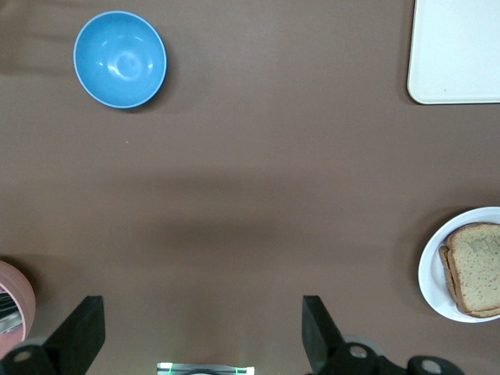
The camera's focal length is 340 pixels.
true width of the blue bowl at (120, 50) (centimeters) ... 13.4
